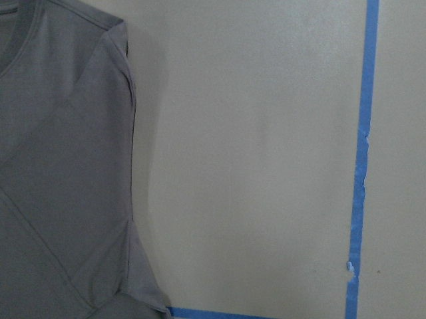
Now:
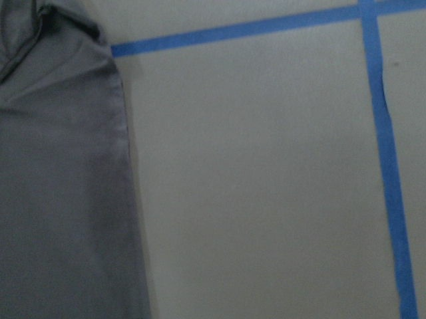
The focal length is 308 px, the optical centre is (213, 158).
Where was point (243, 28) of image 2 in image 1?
out of view
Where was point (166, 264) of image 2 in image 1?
out of view
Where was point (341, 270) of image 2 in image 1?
out of view
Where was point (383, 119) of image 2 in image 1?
out of view
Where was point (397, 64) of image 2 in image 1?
out of view
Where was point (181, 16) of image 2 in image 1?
[219, 302]
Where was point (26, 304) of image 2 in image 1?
out of view
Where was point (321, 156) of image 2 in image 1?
out of view
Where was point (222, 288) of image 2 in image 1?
out of view
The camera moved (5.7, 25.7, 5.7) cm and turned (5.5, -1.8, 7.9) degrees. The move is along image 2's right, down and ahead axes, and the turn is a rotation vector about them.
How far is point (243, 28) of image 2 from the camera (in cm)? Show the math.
In image 1: out of view, so can't triangulate
Depth by eye ≈ 20.7 cm
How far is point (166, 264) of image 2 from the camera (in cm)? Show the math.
In image 1: out of view, so can't triangulate
Depth by eye ≈ 20.4 cm
